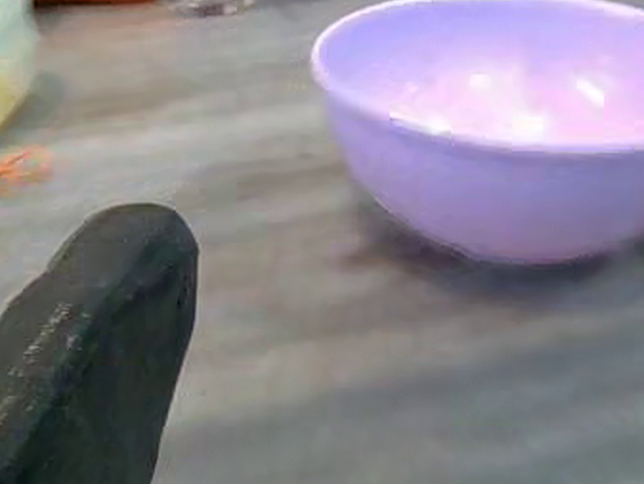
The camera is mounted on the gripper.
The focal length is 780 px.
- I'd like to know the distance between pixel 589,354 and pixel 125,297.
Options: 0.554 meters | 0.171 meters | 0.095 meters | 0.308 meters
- 0.171 meters
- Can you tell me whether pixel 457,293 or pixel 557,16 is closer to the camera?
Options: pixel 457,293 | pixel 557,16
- pixel 457,293
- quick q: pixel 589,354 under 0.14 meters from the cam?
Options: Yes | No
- No
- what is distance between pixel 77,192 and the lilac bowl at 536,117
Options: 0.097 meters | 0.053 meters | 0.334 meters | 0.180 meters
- 0.180 meters
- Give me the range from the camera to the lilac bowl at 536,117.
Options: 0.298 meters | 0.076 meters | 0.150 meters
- 0.298 meters
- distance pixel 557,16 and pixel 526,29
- 0.013 meters
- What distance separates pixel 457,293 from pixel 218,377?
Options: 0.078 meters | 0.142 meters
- 0.078 meters
